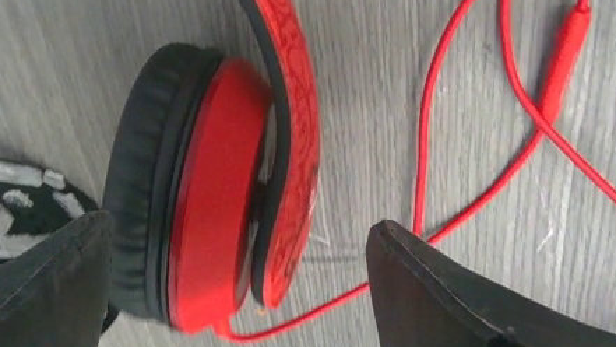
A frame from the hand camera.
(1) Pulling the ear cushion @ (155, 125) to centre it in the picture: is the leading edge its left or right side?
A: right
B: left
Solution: A
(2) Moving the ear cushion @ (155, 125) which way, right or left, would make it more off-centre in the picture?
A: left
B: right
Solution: A
